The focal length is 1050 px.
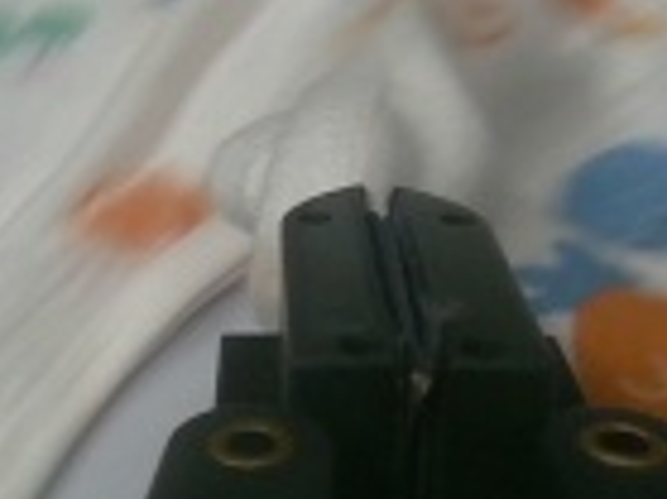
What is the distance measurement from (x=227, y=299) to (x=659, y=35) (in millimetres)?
107

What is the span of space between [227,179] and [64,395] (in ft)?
0.162

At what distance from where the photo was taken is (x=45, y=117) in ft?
0.737

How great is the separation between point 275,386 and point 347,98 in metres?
0.080

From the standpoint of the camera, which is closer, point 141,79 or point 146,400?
point 146,400

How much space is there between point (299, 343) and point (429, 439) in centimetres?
1.2

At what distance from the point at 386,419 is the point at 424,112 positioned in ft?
0.305

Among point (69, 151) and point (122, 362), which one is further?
point (69, 151)

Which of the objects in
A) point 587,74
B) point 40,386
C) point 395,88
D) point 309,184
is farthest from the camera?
point 587,74

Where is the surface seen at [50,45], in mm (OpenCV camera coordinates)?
(-66, -47, 237)

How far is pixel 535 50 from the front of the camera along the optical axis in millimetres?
214

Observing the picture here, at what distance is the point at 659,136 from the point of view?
0.203 m

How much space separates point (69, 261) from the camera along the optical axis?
0.203m

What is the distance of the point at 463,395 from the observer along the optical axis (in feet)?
0.257

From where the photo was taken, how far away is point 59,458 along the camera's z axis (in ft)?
0.594

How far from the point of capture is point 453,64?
17.5 centimetres

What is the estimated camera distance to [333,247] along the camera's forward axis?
100 mm

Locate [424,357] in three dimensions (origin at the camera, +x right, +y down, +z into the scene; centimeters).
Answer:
(0.7, 0.8, 8.3)

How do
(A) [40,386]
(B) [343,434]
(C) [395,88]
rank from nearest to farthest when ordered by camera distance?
(B) [343,434] < (C) [395,88] < (A) [40,386]

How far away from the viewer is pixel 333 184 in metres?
0.139

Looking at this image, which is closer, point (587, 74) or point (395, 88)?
point (395, 88)

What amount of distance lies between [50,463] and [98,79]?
90mm

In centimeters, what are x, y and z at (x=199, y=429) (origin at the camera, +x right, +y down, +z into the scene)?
(-1.0, 1.3, 7.4)
